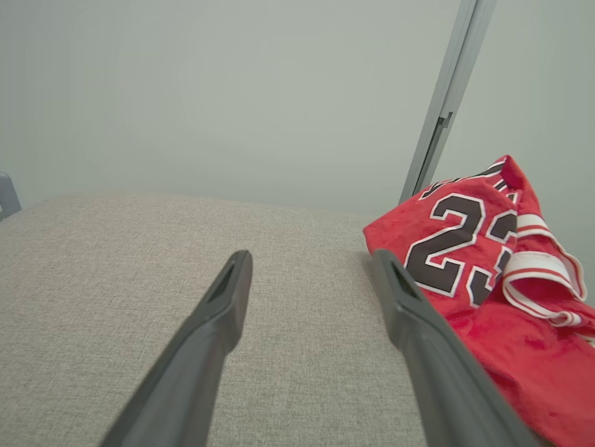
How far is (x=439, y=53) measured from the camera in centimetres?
58.2

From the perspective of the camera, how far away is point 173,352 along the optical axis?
0.069 m

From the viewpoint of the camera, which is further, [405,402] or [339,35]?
[339,35]

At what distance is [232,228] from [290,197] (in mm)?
380

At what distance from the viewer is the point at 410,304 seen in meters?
0.076

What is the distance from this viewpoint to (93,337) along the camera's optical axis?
22.6 cm

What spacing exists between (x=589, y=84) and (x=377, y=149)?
18.76 inches

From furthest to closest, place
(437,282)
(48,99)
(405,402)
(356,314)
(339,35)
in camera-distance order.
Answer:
(48,99) → (339,35) → (356,314) → (437,282) → (405,402)

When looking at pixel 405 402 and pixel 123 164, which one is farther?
pixel 123 164

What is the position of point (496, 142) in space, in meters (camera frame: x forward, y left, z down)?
(0.669, -0.456, -0.185)

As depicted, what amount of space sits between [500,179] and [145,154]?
2.242 ft

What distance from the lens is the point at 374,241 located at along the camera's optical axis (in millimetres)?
293

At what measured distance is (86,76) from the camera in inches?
23.85

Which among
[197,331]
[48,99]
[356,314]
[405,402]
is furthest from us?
[48,99]

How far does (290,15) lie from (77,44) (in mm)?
400

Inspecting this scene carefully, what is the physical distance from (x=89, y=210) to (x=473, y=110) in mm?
722

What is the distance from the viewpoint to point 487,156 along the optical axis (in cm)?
68.6

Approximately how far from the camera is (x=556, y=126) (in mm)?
640

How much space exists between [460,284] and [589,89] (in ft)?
2.368

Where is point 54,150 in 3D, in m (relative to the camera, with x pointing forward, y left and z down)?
(0.688, 0.529, -0.159)

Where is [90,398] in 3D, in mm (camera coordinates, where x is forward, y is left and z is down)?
(190, 124, 105)

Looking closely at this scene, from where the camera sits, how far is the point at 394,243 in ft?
0.863
